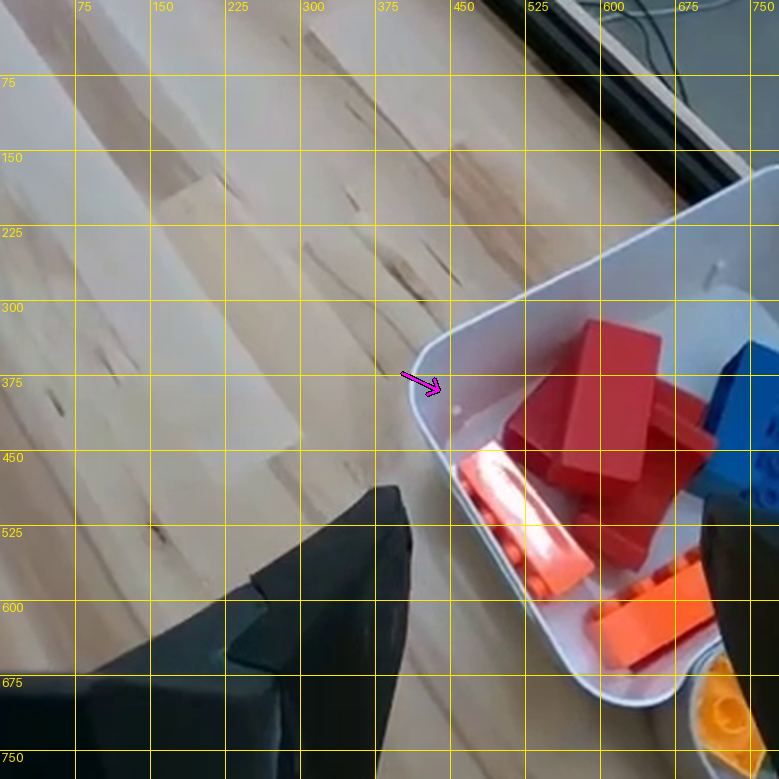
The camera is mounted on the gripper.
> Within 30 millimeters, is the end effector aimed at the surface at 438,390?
No.
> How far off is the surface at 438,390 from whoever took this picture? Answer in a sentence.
In camera coordinates, the surface at 438,390 has a depth of 281 millimeters.
